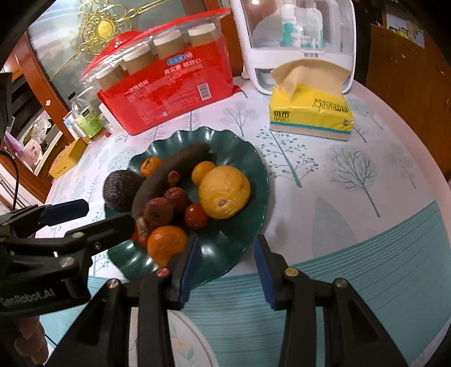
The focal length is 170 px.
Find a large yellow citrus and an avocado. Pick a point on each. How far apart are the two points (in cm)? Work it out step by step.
Large yellow citrus: pixel (223, 191), depth ≈ 16.2 cm
Avocado: pixel (120, 189), depth ≈ 19.5 cm
Gap in the image plane ≈ 13.6 cm
Depth gap = 19.5 - 16.2 = 3.3 cm
Total distance = sqrt(gap in the image plane^2 + depth gap^2) = sqrt(13.6^2 + 3.3^2) = 14.0 cm
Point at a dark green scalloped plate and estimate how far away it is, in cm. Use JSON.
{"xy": [248, 169], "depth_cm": 20.4}
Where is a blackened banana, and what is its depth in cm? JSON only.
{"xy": [167, 170], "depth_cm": 21.1}
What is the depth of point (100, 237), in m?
0.08
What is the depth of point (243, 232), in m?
0.17
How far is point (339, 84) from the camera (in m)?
0.19
